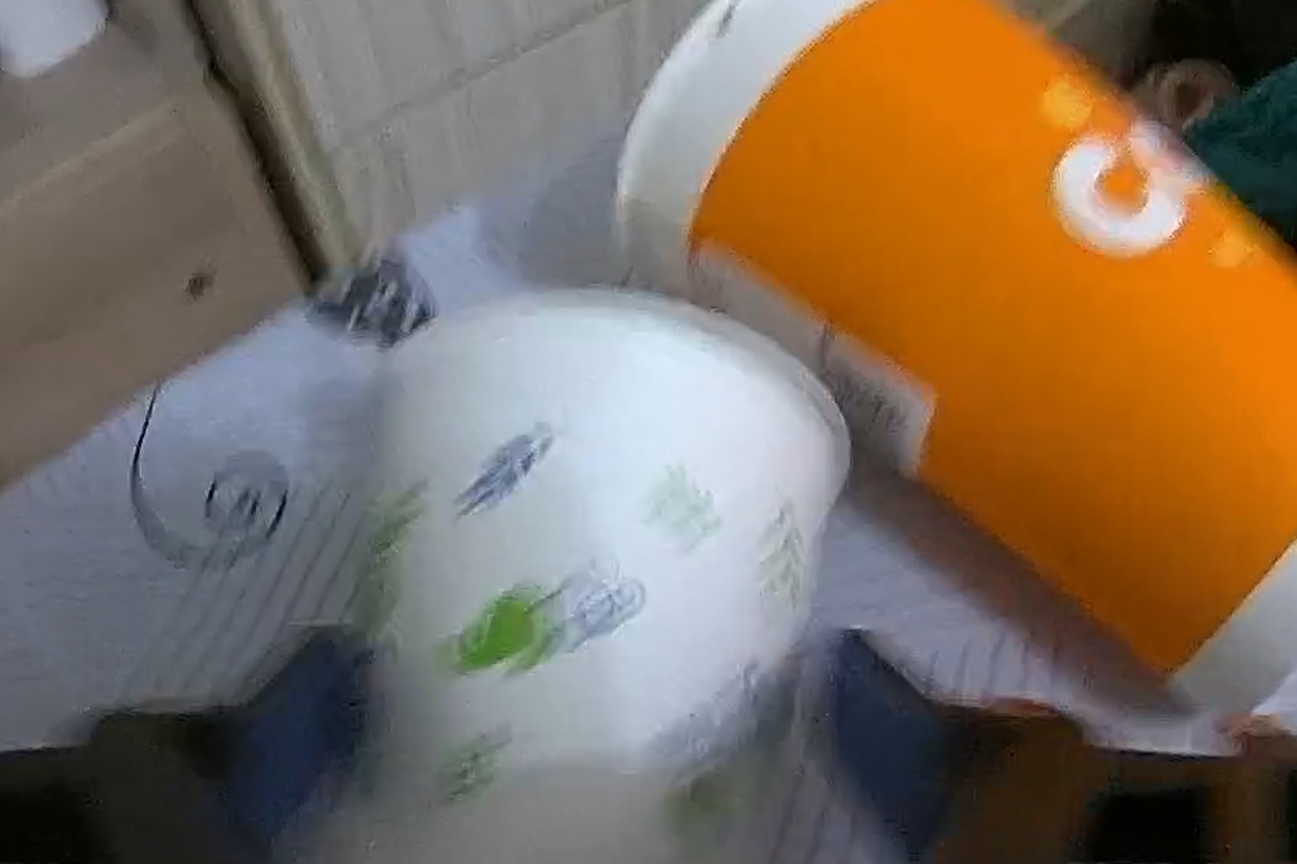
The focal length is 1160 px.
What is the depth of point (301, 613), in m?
0.21
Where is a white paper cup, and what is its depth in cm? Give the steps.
Pixel: (608, 476)
Opposite edges: (371, 576), (794, 668)
Size in the image = sqrt((794 - 371)^2 + (668 - 576)^2) = 433 px
True size ≈ 5.6 cm
Depth = focal length * true size / size in the image = 1160 * 5.6 / 433 = 15.0 cm
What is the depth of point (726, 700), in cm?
13.7
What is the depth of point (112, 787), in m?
0.08
